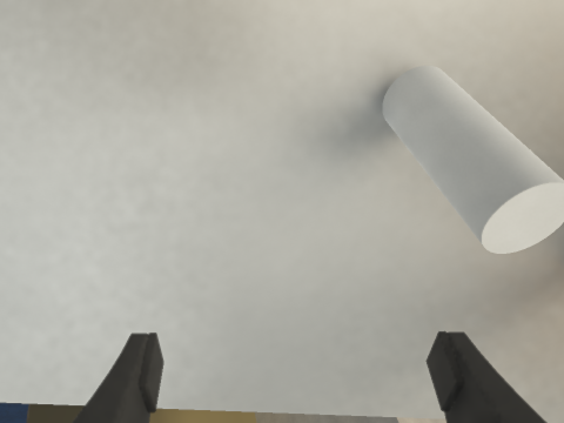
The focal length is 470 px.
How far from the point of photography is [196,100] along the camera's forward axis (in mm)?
180

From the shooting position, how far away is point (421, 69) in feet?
0.636

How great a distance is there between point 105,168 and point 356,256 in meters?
0.149

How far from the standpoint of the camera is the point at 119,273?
233mm

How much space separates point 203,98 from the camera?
0.180 m

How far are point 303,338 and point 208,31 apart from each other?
22.1cm

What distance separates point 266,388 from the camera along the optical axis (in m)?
0.355

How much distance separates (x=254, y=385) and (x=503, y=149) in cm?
26.2

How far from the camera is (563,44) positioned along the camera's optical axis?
207mm

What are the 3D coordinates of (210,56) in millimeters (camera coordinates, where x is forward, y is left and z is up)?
(170, 26, 57)

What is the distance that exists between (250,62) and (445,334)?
0.380ft

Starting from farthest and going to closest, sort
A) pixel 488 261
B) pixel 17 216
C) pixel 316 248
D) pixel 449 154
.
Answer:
pixel 488 261
pixel 316 248
pixel 17 216
pixel 449 154

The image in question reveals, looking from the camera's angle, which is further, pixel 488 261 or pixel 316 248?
pixel 488 261

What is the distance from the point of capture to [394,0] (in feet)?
0.571

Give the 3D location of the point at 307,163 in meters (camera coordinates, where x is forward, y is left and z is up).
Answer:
(0.216, -0.011, 0.022)

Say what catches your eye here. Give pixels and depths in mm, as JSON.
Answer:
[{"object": "cylinder", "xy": [476, 162], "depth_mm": 155}]

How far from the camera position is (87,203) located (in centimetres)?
20.0

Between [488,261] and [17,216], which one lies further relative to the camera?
[488,261]
